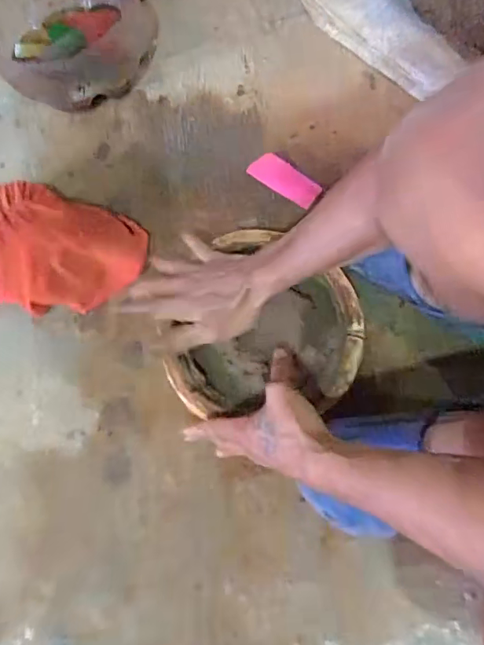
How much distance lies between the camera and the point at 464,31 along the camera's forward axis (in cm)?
65.5

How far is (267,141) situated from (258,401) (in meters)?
0.385

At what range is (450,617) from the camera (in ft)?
1.822

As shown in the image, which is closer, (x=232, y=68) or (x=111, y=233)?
(x=111, y=233)

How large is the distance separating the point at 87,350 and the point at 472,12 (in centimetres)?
74.9

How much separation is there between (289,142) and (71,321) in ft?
1.317

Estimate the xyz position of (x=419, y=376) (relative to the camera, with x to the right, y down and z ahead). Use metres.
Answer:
(0.210, 0.048, 0.599)

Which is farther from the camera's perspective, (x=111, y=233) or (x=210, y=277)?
(x=111, y=233)

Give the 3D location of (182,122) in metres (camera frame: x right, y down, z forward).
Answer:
(-0.094, -0.324, 0.704)

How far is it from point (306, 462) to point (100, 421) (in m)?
0.280

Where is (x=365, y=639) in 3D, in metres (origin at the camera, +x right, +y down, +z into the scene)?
(0.120, 0.284, 0.557)

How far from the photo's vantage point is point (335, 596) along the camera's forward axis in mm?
566

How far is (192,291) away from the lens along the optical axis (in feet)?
1.700

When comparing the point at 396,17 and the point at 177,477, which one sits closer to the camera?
the point at 177,477

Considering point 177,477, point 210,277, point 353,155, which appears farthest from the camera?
point 353,155

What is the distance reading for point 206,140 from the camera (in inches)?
27.33

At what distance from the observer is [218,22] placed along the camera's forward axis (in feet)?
2.408

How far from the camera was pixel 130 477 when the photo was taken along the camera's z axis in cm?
60.2

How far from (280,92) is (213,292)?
0.409m

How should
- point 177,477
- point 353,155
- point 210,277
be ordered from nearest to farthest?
1. point 210,277
2. point 177,477
3. point 353,155

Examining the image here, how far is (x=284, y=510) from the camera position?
1.929 feet

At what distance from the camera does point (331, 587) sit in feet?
1.864

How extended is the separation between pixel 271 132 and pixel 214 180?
122 mm
